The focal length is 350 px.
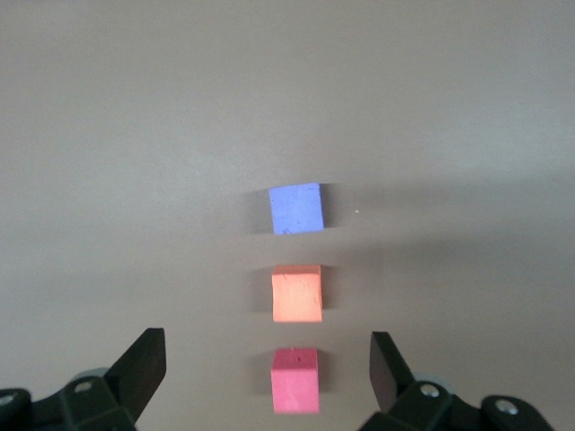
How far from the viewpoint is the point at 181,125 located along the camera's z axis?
483 mm

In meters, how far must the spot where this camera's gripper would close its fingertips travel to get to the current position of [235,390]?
0.411

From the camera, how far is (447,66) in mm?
451

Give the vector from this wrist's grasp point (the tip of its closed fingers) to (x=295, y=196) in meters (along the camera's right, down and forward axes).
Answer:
(0.016, -0.090, 0.260)

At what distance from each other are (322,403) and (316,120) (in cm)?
40.8

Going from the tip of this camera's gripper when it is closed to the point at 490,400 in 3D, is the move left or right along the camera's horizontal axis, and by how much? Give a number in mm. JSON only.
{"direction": "right", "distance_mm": 69}

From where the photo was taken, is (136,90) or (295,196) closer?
(295,196)

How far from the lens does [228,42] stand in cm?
46.7

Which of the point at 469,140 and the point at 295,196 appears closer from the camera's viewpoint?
the point at 295,196

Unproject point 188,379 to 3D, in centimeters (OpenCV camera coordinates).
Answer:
(-15.4, 24.2, 52.3)

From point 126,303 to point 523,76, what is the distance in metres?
0.632

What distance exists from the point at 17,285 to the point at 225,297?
324 millimetres

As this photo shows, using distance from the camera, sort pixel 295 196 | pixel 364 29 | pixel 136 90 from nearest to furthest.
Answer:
pixel 295 196
pixel 364 29
pixel 136 90

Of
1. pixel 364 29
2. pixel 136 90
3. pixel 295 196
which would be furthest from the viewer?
pixel 136 90

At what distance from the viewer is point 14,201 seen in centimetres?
51.3

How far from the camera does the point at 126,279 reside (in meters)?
0.513

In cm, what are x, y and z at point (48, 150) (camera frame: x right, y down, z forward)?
(-35.2, -10.0, 50.1)

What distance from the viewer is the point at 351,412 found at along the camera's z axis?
510 mm

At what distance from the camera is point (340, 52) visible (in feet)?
1.504

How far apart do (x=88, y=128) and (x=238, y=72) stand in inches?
9.06

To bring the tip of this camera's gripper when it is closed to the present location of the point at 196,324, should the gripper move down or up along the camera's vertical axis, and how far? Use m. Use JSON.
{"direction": "down", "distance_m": 0.093}

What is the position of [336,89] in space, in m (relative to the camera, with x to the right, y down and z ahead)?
(0.062, -0.174, 0.464)

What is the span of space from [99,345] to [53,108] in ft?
1.170

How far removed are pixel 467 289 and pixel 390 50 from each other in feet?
1.113

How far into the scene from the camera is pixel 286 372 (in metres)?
0.452

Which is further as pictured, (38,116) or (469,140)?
(38,116)

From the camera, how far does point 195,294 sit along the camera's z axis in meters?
0.508
